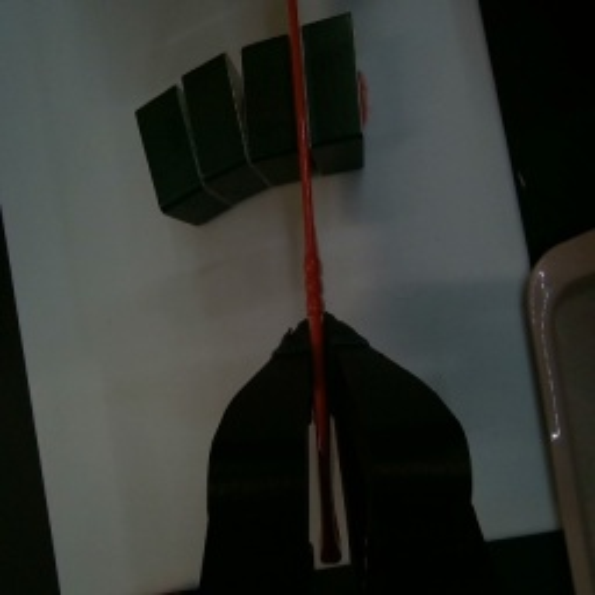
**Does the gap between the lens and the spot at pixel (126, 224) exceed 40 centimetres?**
no

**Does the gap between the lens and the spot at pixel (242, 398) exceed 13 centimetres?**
no

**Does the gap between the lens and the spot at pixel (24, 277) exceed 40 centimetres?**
no

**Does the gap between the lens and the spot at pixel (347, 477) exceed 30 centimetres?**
no

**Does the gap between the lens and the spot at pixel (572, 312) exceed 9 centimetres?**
yes

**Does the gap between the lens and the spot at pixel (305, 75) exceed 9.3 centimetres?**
yes

